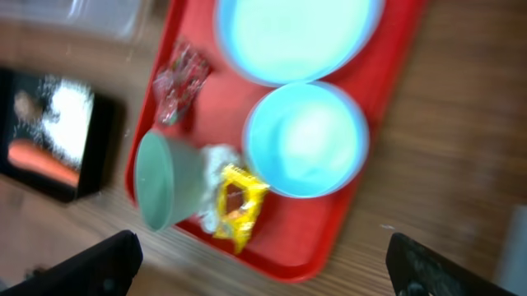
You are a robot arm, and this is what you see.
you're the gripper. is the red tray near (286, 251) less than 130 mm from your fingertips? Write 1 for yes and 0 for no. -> 0
